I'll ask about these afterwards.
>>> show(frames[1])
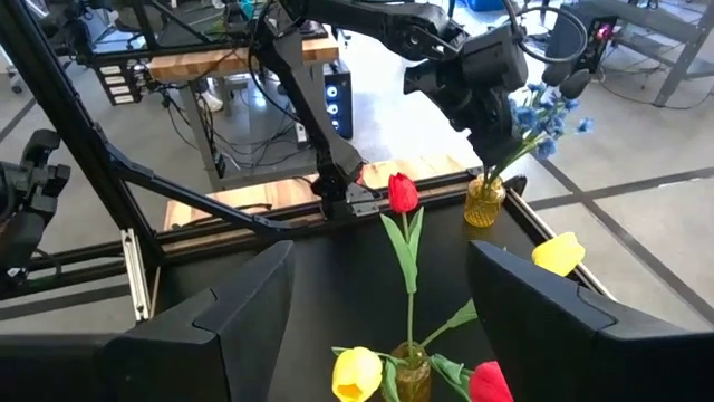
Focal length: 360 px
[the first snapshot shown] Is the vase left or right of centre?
Right.
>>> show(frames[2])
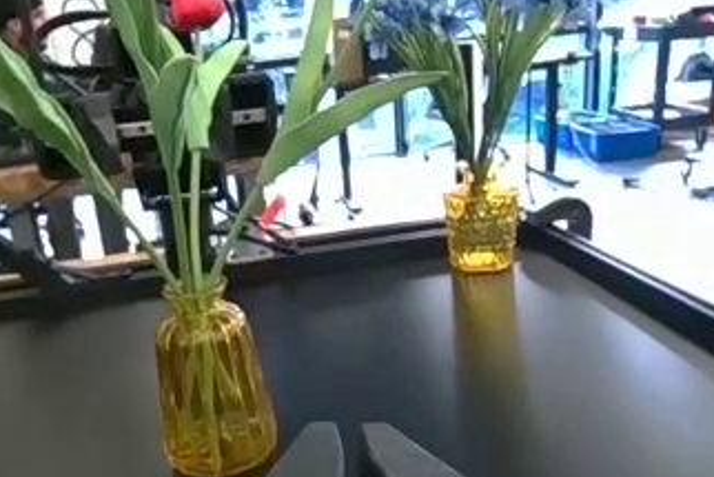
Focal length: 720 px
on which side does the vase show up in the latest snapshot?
Left.
